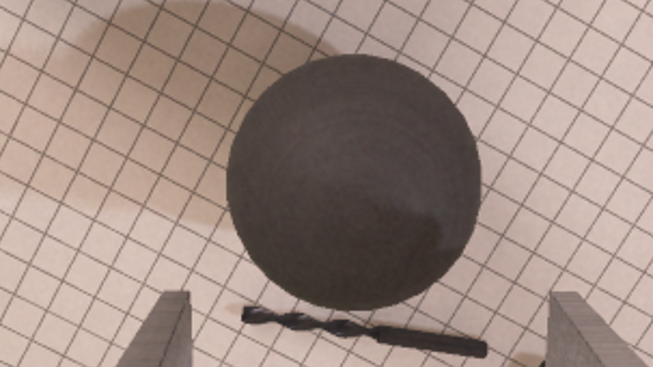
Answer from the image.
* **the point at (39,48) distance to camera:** 19 centimeters.
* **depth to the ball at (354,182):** 14 centimeters.
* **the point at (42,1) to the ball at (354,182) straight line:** 10 centimeters.
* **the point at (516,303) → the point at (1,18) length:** 15 centimeters.
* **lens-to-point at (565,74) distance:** 19 centimeters.
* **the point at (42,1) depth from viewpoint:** 19 centimeters.
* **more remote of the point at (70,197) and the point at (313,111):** The point at (70,197).
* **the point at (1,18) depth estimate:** 19 centimeters.
